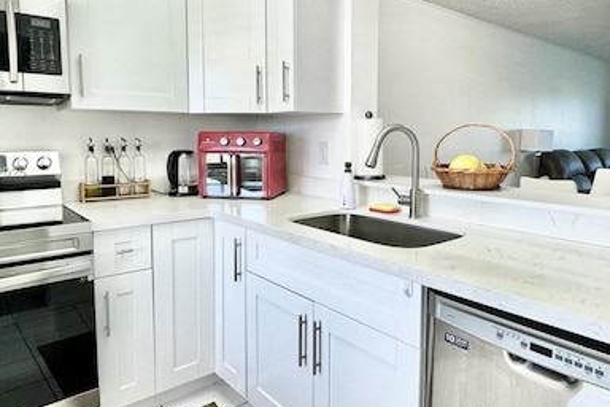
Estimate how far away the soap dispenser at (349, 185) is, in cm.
199.3
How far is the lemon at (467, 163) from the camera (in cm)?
182.0
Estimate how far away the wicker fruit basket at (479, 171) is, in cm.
176.5
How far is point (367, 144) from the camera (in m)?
2.148
